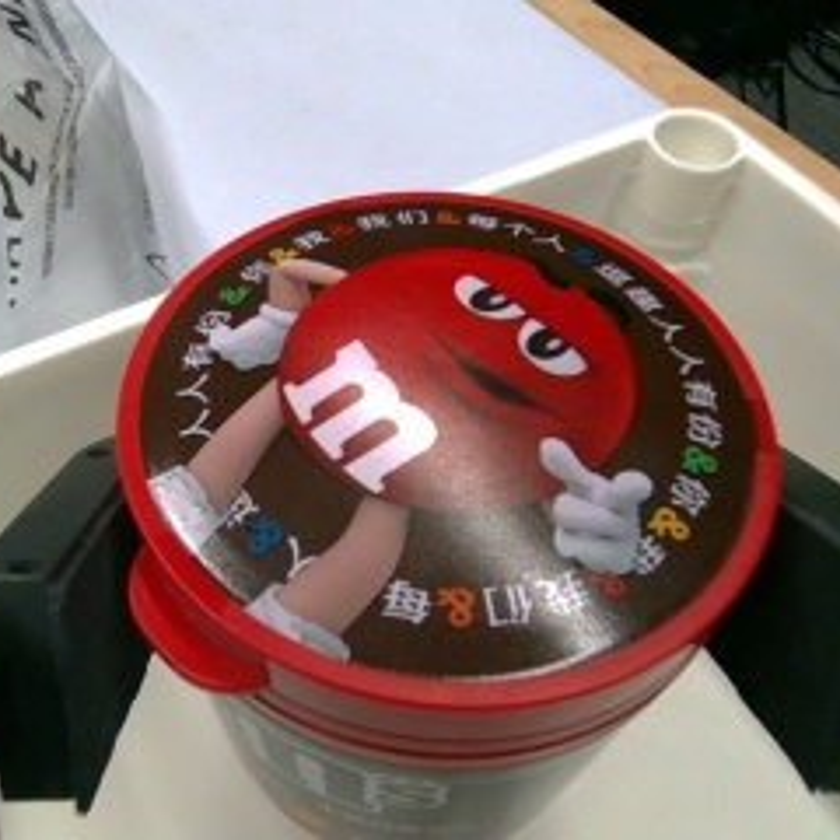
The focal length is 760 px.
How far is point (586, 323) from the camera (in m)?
0.08
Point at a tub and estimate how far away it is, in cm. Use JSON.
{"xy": [446, 481], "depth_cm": 7.1}
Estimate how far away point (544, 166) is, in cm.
14.0
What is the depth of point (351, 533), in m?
0.07
